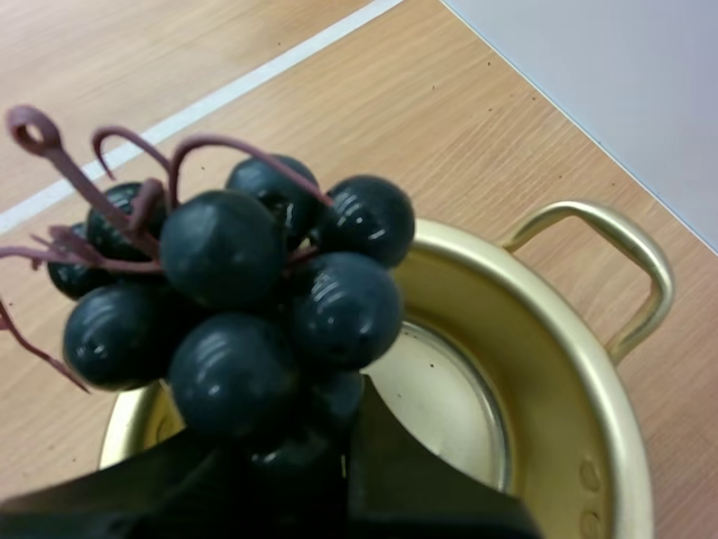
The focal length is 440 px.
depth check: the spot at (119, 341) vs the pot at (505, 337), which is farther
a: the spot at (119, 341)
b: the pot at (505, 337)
b
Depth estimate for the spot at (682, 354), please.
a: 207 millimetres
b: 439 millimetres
a
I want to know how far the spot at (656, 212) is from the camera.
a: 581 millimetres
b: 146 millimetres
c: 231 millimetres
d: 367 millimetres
c
